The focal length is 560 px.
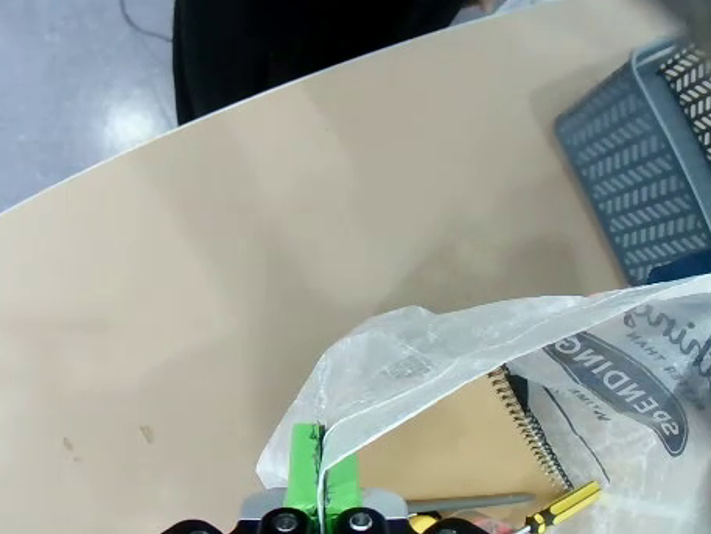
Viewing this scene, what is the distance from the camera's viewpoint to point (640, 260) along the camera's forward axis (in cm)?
43.8

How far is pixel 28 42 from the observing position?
0.723 m

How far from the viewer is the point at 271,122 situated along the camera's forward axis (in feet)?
1.265

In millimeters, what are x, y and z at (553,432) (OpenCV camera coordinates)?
(138, 112, 363)

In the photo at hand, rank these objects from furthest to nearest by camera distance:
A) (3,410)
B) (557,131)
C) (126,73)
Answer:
(126,73)
(557,131)
(3,410)

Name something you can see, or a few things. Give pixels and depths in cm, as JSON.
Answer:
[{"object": "yellow screwdriver", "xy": [548, 509], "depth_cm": 36.7}]

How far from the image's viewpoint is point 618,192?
420 millimetres

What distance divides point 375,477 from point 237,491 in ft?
0.323

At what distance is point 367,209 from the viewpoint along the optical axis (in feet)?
1.311

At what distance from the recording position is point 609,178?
1.380 ft

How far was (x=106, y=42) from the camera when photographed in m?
0.774

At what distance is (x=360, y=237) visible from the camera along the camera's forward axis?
0.397 metres

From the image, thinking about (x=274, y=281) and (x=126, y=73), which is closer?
(x=274, y=281)

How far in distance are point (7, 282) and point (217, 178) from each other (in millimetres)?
164

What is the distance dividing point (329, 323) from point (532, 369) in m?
0.142

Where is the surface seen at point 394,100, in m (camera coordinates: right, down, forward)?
(0.030, -0.124, 0.409)

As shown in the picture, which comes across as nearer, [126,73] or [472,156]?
[472,156]

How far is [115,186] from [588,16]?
0.442m
